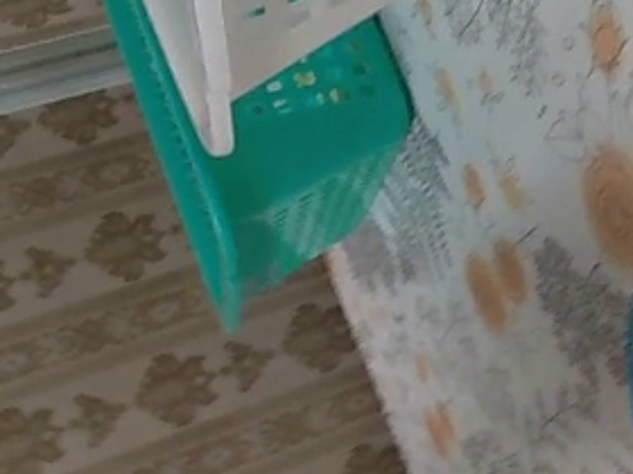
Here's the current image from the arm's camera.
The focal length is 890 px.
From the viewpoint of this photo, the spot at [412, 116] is 420 millimeters away.
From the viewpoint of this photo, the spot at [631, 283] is 264 millimeters away.
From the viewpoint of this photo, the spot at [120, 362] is 820 millimeters away.
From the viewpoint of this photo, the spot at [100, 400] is 809 millimeters away.
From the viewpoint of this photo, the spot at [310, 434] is 810 millimeters away.
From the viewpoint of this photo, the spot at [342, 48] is 407 millimeters away.
